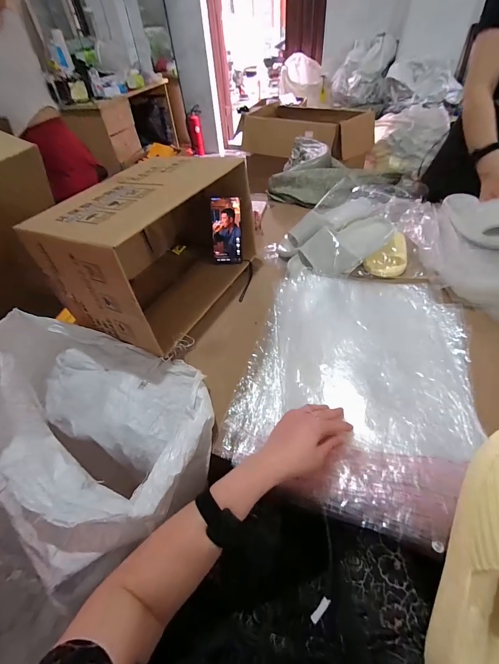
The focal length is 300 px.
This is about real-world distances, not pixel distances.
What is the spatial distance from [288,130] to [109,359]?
7.509ft

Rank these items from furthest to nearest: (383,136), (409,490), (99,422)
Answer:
(383,136) → (99,422) → (409,490)

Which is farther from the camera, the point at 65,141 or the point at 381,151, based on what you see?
the point at 381,151

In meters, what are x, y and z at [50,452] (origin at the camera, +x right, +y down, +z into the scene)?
(-0.337, 0.204, 0.508)

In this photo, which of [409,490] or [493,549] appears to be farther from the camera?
[409,490]

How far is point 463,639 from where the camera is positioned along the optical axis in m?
0.261

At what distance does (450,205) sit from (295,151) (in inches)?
30.07

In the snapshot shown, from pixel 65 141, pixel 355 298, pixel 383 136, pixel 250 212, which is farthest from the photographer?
pixel 383 136

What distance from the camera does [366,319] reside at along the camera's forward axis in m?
0.606

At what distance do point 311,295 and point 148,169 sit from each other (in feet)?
1.566

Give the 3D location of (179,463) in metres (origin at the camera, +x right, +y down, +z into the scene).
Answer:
(-0.098, 0.184, 0.421)

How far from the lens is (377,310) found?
615mm

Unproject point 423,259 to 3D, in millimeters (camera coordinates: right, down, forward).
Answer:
(441, -184, 762)

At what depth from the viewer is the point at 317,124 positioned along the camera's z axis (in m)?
2.067

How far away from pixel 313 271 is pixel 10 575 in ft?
4.278

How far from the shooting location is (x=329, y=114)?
2.073 metres

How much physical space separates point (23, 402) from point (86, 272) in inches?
9.73

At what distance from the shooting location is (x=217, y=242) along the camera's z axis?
0.754m

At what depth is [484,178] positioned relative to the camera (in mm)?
802

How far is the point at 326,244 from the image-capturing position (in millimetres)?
720

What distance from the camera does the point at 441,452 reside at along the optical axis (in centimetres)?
42.0

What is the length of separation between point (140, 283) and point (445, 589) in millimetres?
755

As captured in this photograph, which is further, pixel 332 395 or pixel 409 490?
pixel 332 395
